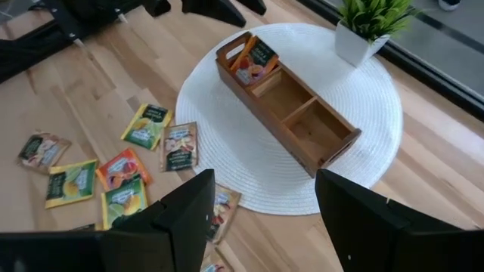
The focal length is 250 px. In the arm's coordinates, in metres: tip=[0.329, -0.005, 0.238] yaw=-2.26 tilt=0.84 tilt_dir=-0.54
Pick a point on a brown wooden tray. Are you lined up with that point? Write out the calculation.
Brown wooden tray: pixel (311, 129)
Going straight down, the gripper lands at: (283, 232)
Error right in the image ≈ 0.053 m
Error up in the image ≈ 0.148 m
Image right, in the arm's axes = (cos(yaw), sin(yaw)) = (cos(-2.26), sin(-2.26)) = (-0.636, -0.772)
Image up, in the arm's axes = (-sin(yaw), cos(yaw)) = (0.772, -0.636)
Move = error right × image right + error up × image up = 0.053 × (-0.636, -0.772) + 0.148 × (0.772, -0.636) = (0.081, -0.135) m
Goal = tip + move = (0.329, -0.005) + (0.081, -0.135) = (0.410, -0.140) m
Length of the move = √(0.081² + (-0.135)²) = 0.157 m
Lined up (within 0.02 m)? 0.157 ≥ 0.02, so no
